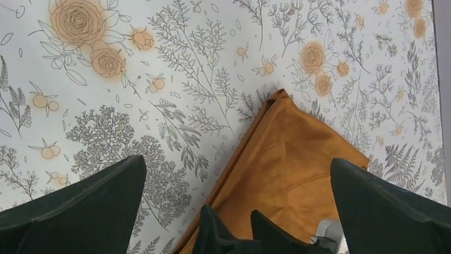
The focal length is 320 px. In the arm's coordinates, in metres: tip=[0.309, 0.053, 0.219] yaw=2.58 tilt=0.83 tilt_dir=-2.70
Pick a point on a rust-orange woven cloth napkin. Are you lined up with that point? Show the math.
Rust-orange woven cloth napkin: at (277, 173)
Where the gripper would land if it went straight down: (138, 110)
Error right in the image ~ 0.165 m
Error up in the image ~ -0.092 m
Image right, in the arm's axes = (cos(yaw), sin(yaw)) = (cos(2.58), sin(2.58)) = (-0.846, 0.533)
Image up, in the arm's axes = (-sin(yaw), cos(yaw)) = (-0.533, -0.846)
Move = error right * image right + error up * image up = 0.165 * (-0.846, 0.533) + (-0.092) * (-0.533, -0.846) = (-0.091, 0.166) m
Goal = tip + move = (0.309, 0.053) + (-0.091, 0.166) = (0.218, 0.219) m
Length of the move = sqrt((-0.091)**2 + 0.166**2) = 0.189 m
Lined up (within 0.02 m)? 0.189 >= 0.02, so no
